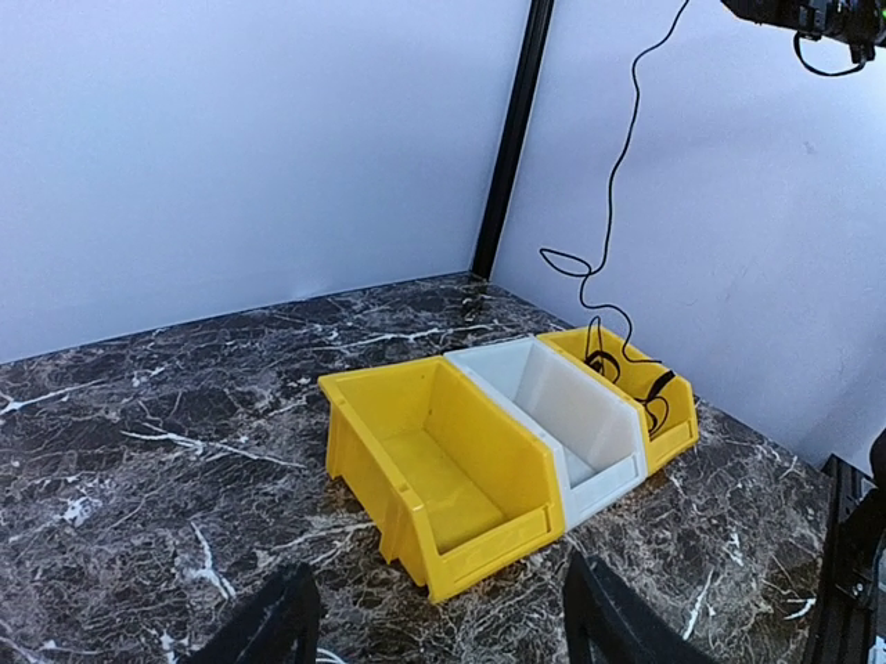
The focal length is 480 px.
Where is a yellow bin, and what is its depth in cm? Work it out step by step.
Pixel: (457, 484)
Opposite edges: (364, 506), (505, 414)
Size in pixels = sqrt((505 - 364)**2 + (506 - 414)**2) = 168 px
True size ~ 12.7 cm
Depth = focal length * true size / size in pixels = 480 * 12.7 / 168 = 36.3 cm
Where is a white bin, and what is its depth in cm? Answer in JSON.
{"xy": [591, 429], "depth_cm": 42.6}
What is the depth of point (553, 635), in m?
0.268
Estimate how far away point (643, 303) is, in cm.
72.5
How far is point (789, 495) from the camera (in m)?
0.428
